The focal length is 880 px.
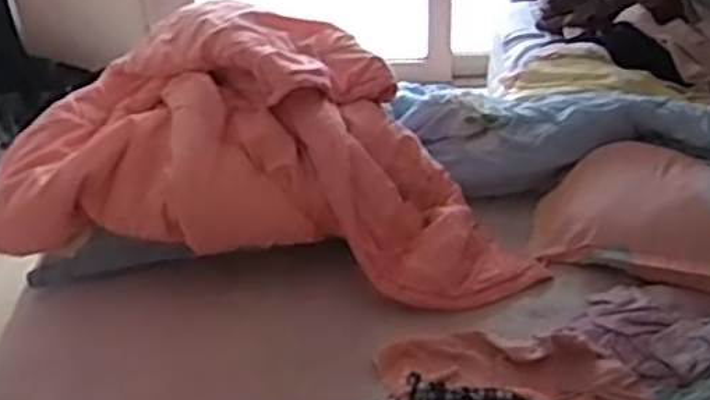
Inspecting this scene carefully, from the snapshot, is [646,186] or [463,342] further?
[646,186]

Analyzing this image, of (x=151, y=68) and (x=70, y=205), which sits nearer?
(x=70, y=205)

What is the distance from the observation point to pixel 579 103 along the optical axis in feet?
6.058

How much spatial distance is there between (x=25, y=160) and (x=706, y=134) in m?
1.371

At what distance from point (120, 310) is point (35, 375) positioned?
6.82 inches

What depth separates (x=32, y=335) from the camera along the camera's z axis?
1.577m

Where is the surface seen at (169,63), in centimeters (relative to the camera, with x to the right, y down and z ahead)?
(-36.0, -26.8, 176.9)

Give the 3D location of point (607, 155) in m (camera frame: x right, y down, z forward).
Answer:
(0.512, -0.091, 1.737)

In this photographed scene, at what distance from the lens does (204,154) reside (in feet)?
5.247

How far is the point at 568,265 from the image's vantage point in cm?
170.6

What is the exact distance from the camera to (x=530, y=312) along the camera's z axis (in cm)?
162.0

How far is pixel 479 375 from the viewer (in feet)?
4.752

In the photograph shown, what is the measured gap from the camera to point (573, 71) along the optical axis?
7.101 feet

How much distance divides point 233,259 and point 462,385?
1.629 ft

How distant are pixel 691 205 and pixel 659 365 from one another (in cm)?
37.9

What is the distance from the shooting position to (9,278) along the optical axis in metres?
2.270

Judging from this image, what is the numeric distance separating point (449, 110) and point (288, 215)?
478mm

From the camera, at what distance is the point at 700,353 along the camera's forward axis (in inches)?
56.20

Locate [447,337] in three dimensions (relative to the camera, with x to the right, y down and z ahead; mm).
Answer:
(162, 242, 1525)

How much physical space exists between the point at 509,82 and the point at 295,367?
1075 millimetres
